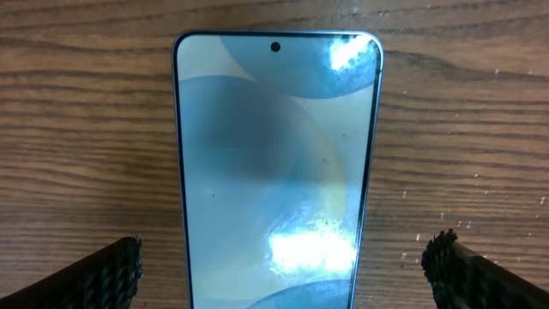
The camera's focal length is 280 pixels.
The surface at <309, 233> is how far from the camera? 12.4 centimeters.
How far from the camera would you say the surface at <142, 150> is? 12.0 centimeters.
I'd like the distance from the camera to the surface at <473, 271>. 7.2 centimeters.
